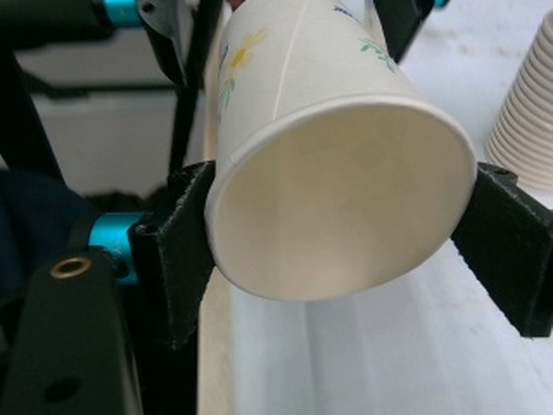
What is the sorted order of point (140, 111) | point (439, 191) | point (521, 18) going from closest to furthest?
point (439, 191) → point (521, 18) → point (140, 111)

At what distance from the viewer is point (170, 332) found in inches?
3.01

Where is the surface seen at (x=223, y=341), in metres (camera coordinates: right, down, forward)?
(-0.025, 0.065, 0.186)

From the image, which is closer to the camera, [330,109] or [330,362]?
[330,109]

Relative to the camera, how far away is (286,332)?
18.7 cm

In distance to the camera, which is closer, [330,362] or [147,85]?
[330,362]

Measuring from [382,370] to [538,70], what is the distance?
0.189 m

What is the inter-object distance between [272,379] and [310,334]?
0.028 metres

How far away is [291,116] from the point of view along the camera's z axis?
0.217 feet

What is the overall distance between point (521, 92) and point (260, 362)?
220mm

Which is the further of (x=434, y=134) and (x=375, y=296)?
(x=375, y=296)

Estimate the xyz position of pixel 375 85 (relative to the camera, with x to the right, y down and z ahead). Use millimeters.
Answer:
(19, -23, 71)

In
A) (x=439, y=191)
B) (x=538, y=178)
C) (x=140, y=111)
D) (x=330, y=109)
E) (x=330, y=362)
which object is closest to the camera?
(x=330, y=109)

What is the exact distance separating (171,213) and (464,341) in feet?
0.542

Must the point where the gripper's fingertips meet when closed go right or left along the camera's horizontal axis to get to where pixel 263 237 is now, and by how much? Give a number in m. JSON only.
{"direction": "left", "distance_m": 0.021}

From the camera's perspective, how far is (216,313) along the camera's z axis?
7.71 inches

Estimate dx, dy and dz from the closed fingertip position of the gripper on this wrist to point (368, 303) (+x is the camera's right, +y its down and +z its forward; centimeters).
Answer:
(3.1, 4.4, 8.3)

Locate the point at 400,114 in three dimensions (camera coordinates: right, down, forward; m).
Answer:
(0.025, -0.019, 0.074)

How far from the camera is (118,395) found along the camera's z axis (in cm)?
4.7

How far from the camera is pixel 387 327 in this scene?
185 mm

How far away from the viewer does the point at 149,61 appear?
149.4 cm

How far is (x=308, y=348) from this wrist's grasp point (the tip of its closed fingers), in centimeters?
9.3

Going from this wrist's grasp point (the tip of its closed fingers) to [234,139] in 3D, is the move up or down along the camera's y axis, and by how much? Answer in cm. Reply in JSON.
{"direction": "up", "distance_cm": 2.0}

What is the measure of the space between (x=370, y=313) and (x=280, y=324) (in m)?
0.046

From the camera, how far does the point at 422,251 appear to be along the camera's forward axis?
101 millimetres

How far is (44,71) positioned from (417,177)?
1.698 metres

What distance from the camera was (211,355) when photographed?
0.182 metres
